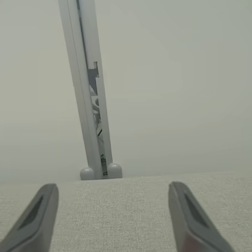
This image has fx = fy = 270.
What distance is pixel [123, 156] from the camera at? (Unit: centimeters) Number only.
72.5

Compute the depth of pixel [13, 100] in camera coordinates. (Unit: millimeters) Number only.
663

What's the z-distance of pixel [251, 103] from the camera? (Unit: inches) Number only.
26.6

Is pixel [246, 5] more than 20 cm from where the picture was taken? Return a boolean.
True

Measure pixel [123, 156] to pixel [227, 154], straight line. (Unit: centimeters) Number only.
26.9

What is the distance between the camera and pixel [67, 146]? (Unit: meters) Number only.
0.703

